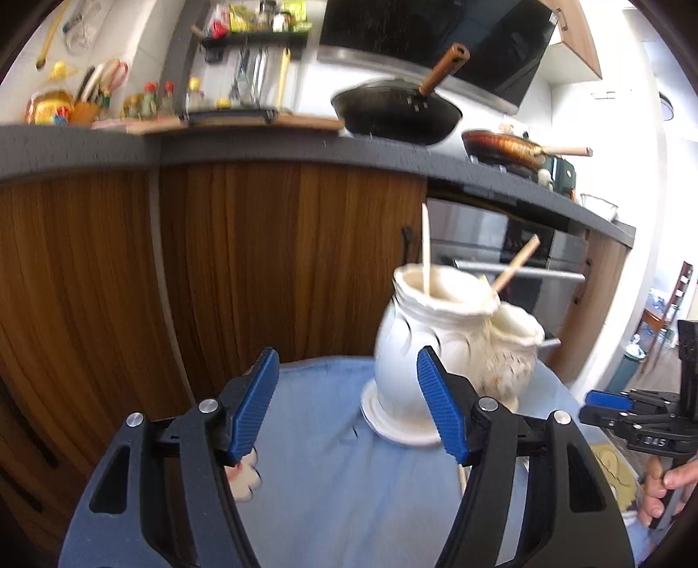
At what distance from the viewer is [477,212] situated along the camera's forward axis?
46.3cm

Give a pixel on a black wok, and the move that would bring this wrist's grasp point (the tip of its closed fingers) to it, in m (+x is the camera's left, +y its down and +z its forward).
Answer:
[392, 109], offset (-0.105, -0.434, 0.375)

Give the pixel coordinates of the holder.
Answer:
[436, 345]

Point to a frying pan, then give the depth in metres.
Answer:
[506, 146], 0.621 metres

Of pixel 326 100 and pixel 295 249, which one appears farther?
pixel 326 100

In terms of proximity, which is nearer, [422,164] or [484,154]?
[422,164]

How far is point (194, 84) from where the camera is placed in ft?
1.703

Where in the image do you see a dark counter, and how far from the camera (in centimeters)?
[261, 148], 34.1 centimeters

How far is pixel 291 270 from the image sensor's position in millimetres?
449

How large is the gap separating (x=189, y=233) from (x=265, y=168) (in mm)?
167

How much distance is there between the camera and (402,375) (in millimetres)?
188

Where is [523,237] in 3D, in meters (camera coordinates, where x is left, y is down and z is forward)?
(-0.402, -0.110, 0.504)

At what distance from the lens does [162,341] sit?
0.407m

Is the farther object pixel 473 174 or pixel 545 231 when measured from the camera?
pixel 545 231

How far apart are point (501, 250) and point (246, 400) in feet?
1.884

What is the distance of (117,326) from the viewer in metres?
0.269

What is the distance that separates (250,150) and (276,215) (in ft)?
0.373

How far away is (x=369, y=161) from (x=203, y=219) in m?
0.279

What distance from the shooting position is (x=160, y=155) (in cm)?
30.7

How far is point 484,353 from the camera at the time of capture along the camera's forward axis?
183 mm

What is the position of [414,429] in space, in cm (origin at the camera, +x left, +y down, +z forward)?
(-6.1, 12.7, 21.0)
